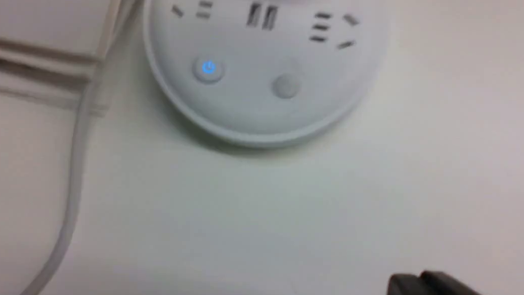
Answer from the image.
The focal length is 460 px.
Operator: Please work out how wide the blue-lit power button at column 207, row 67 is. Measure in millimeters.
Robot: 16 millimeters
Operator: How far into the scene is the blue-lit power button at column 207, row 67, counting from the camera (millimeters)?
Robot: 244 millimeters
